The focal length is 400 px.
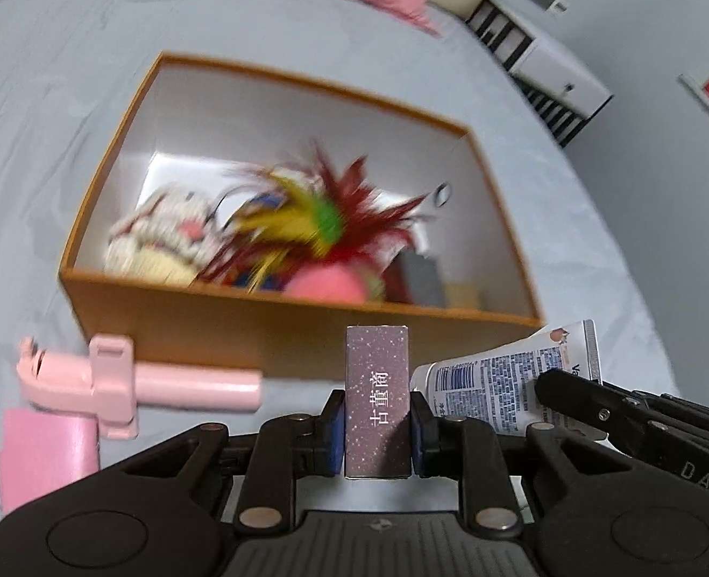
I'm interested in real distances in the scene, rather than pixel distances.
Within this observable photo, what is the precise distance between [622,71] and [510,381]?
165.9cm

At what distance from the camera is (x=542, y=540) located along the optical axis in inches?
1.88

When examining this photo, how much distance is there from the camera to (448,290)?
315mm

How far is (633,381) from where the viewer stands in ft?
1.55

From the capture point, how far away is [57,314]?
0.24 m

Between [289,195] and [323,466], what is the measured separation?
0.656 ft

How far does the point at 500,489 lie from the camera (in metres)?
0.07

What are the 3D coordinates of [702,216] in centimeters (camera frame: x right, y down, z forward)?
(115.8, -26.4, 96.0)

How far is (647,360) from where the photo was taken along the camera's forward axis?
1.728 feet

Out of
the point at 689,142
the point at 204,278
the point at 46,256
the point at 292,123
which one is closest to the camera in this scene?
the point at 204,278

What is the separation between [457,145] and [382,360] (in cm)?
30.5

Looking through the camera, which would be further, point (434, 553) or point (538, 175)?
point (538, 175)

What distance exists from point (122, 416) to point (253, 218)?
0.491 ft

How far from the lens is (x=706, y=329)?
949mm

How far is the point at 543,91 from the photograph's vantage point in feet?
3.73

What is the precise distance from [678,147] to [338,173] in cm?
137.0

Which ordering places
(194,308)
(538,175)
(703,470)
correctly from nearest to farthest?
(703,470) < (194,308) < (538,175)

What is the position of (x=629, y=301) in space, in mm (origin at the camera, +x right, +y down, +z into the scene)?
(484, 18, 593)

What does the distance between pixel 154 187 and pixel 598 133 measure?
1589mm

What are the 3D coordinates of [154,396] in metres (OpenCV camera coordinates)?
(-0.129, 0.067, 0.229)

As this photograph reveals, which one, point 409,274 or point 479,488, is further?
point 409,274

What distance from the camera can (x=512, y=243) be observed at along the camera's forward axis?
0.978ft
